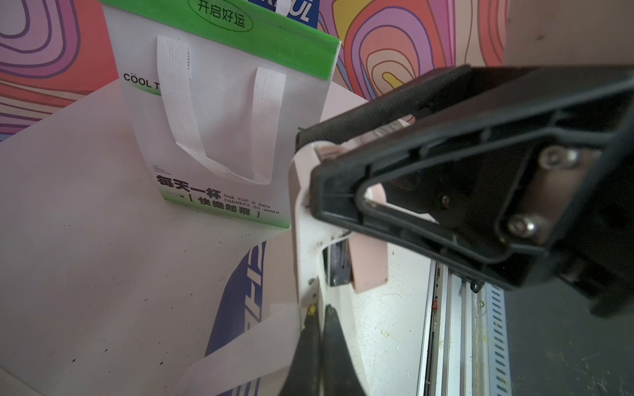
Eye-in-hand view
(1) Compare the depth of pixel (178,33) and pixel (93,380). Which is farther?
(A) pixel (178,33)
(B) pixel (93,380)
Solution: B
(2) Could you estimate how far pixel (401,40) is from the camera?
(A) 0.79 metres
(B) 0.37 metres
(C) 0.54 metres
(D) 1.15 metres
Solution: C
(3) Depth of pixel (178,209) from the viewer?
(A) 0.51 metres
(B) 0.35 metres
Solution: B
(4) How far into the scene is pixel (472,140), counting from the camera?
(A) 0.06 metres
(B) 0.03 metres
(C) 0.13 metres
Solution: A
(5) I need to know: is pixel (243,75) nearer the camera than pixel (515,287) is?
(A) No
(B) Yes
Solution: A
(6) For the log: distance between pixel (243,75) and pixel (178,33)?
(A) 0.06 metres
(B) 0.01 metres
(C) 0.03 metres
(D) 0.12 metres
Solution: A
(7) How far is pixel (515,287) located from pixel (401,40)?
(A) 0.30 metres
(B) 0.62 metres
Solution: B
